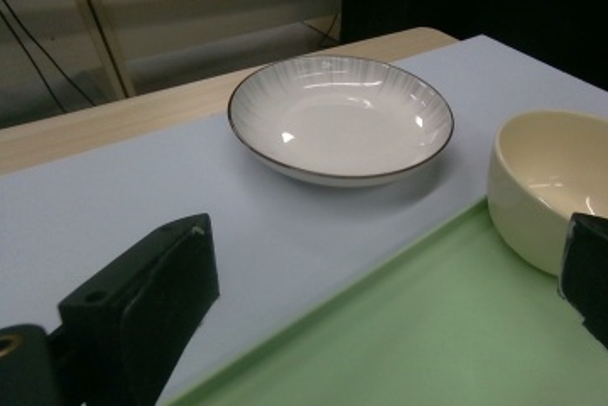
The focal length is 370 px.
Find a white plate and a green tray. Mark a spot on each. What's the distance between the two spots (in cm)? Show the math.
White plate: at (338, 119), depth ≈ 33.2 cm
Green tray: at (455, 330), depth ≈ 20.0 cm
Offset in the image plane ≈ 16.0 cm
Depth offset = 33.2 - 20.0 = 13.2 cm
Straight-line distance = √(offset in the image plane² + depth offset²) = √(16.0² + 13.2²) = 20.7 cm
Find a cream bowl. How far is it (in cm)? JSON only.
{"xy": [575, 164], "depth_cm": 26.3}
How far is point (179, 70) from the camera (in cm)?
168.8
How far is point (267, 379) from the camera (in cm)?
17.4
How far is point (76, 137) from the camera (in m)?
0.328
